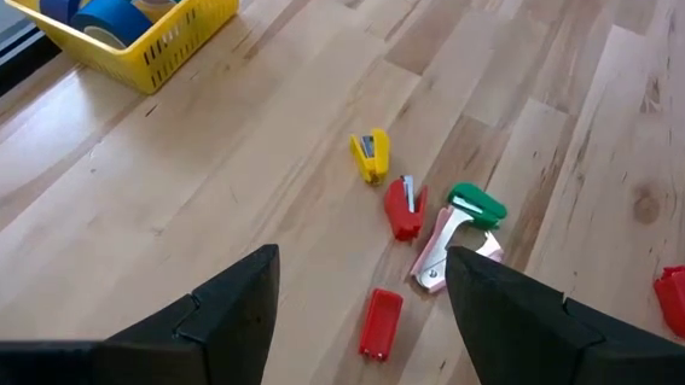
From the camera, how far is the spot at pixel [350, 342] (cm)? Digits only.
23.2
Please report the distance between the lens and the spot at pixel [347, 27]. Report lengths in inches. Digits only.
14.5
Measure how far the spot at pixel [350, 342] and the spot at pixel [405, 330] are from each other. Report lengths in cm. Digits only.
3.4
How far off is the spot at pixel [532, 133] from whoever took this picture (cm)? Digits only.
32.4
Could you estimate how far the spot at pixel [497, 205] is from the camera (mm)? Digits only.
269
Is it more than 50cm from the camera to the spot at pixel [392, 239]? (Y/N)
N
